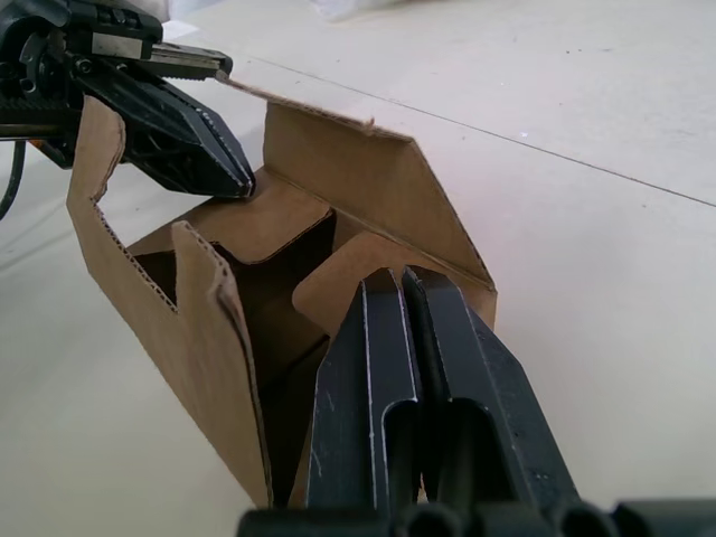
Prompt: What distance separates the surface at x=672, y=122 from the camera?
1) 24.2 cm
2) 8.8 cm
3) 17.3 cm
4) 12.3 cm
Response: 1

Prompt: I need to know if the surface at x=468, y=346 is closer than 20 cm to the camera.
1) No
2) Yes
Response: 2

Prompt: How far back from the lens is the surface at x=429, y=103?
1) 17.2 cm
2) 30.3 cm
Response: 2

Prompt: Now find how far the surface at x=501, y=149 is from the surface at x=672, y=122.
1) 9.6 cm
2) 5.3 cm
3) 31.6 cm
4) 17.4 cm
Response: 1

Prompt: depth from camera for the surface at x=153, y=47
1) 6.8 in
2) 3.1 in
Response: 1

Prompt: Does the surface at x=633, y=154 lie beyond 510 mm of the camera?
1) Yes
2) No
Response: 2

